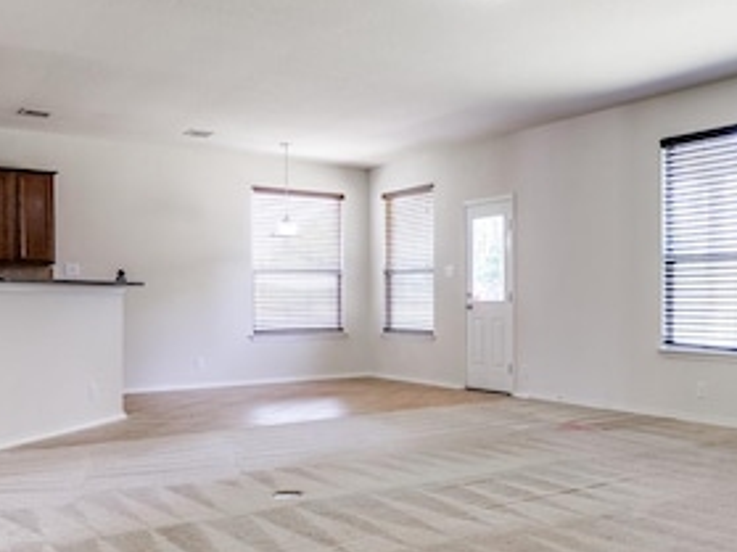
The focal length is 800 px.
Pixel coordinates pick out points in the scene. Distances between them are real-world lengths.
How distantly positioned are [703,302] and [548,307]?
6.32 feet

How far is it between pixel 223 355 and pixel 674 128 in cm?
618

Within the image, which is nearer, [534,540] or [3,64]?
[534,540]

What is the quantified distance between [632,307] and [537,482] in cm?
308

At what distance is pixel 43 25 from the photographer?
5858mm

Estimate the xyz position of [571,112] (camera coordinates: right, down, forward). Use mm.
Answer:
(1979, -1586, 7543)

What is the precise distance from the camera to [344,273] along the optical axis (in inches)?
437

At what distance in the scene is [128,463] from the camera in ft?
18.0

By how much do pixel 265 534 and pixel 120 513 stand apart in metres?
0.90

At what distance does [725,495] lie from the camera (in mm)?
3853

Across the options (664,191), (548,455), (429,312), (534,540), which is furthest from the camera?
(429,312)

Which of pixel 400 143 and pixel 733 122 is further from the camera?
pixel 400 143

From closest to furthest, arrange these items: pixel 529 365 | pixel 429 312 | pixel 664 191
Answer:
pixel 664 191 < pixel 529 365 < pixel 429 312

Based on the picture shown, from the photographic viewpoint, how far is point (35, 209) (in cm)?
917

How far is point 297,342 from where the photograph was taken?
35.5 ft

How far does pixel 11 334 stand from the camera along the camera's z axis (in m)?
6.53

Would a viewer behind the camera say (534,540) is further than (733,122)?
No

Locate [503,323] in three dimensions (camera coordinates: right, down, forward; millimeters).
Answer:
(1489, 525, 8594)

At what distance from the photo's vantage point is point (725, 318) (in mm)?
6081

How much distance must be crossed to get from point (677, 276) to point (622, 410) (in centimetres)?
136

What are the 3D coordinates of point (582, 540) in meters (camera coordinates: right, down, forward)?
(0.91, 1.14, 3.28)

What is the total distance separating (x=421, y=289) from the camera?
33.5ft

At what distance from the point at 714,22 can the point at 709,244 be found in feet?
6.71
